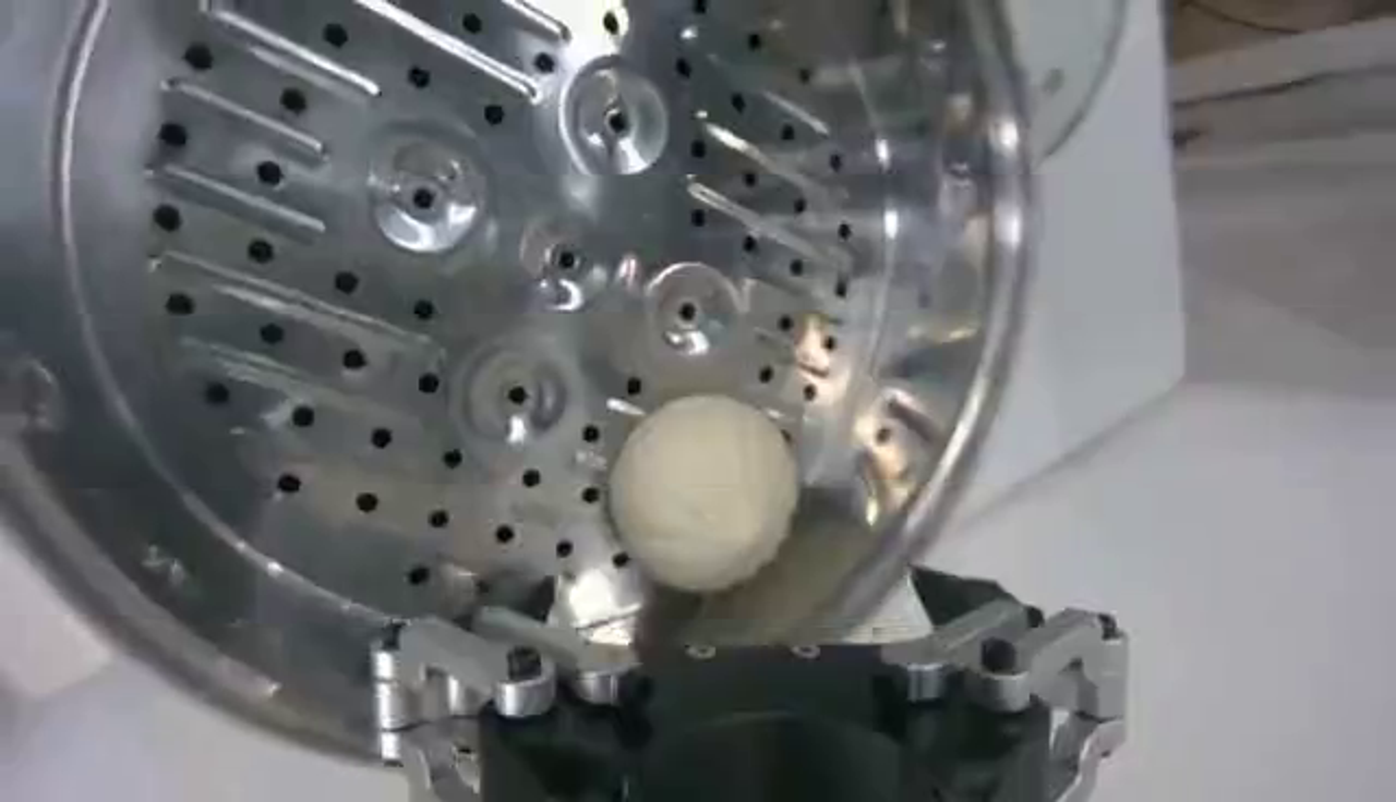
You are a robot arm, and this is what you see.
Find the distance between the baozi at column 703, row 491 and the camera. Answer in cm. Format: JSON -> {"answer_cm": 26.5}
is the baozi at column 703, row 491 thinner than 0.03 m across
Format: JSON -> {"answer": false}
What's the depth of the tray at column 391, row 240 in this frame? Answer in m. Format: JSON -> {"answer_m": 0.234}
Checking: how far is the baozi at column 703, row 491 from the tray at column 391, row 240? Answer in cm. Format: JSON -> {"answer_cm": 13.5}
